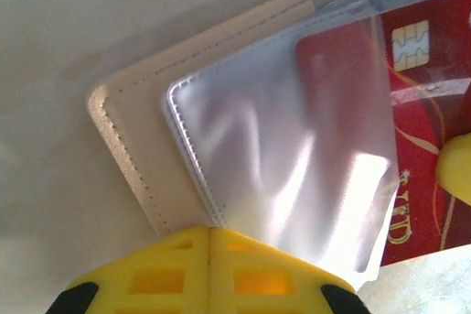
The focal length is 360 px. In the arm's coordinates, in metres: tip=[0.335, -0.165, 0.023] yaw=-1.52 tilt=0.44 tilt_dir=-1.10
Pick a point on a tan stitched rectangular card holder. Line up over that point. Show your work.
Tan stitched rectangular card holder: at (125, 102)
Where the gripper would land: (197, 229)
Error right in the image ≈ -0.018 m
Error up in the image ≈ 0.039 m
Image right, in the arm's axes = (cos(yaw), sin(yaw)) = (cos(-1.52), sin(-1.52)) = (0.051, -0.999)
Image up, in the arm's axes = (-sin(yaw), cos(yaw)) = (0.999, 0.051)
Move = error right × image right + error up × image up = -0.018 × (0.051, -0.999) + 0.039 × (0.999, 0.051) = (0.038, 0.020) m
New position = tip + move = (0.335, -0.165) + (0.038, 0.020) = (0.373, -0.145) m
Length of the move = √(0.038² + 0.020²) = 0.043 m
Lined up to begin with (within 0.02 m)? 0.043 ≥ 0.02, so no
